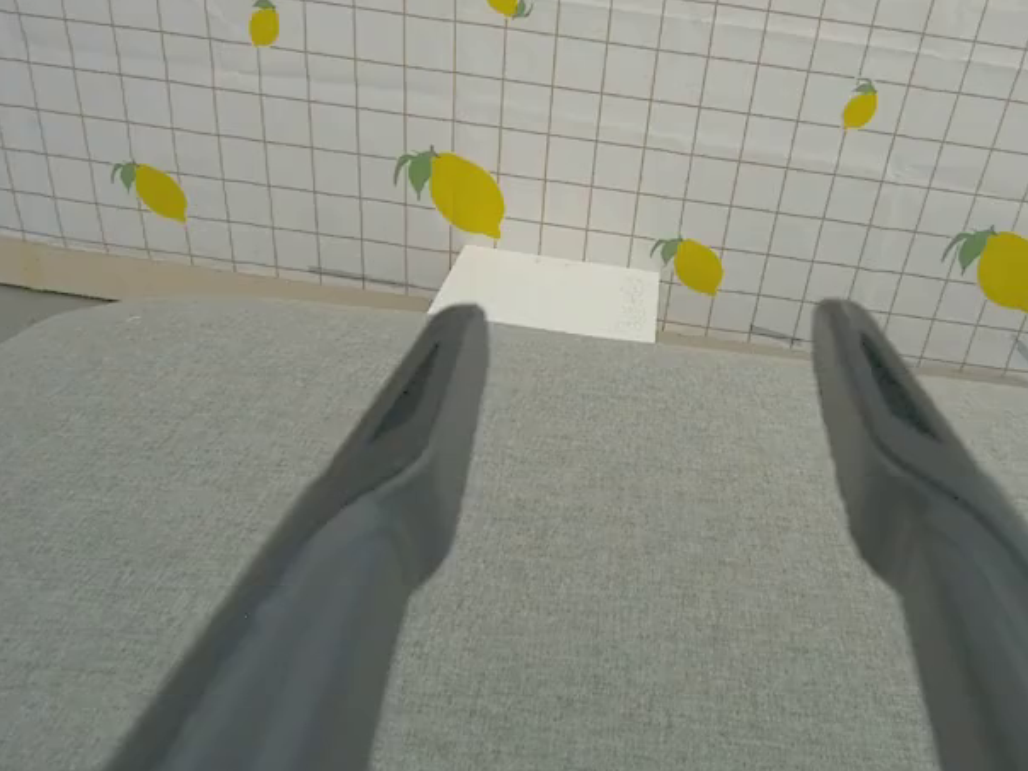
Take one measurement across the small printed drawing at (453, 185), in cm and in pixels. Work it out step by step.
True size ≈ 11.8 cm
Endpoints: (414, 154), (499, 222)
Size in pixels = √((499 − 414)² + (222 − 154)²) = 109 px
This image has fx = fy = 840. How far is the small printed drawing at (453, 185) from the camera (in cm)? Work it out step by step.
Depth = focal length × true size / size in pixels = 840 × 11.8 / 109 = 90.9 cm
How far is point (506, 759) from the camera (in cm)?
21.3
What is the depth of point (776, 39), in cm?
82.2
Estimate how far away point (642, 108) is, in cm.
86.3
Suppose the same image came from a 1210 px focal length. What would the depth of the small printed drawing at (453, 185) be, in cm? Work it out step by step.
Depth = focal length × true size / size in pixels = 1210 × 11.8 / 109 = 131.0 cm
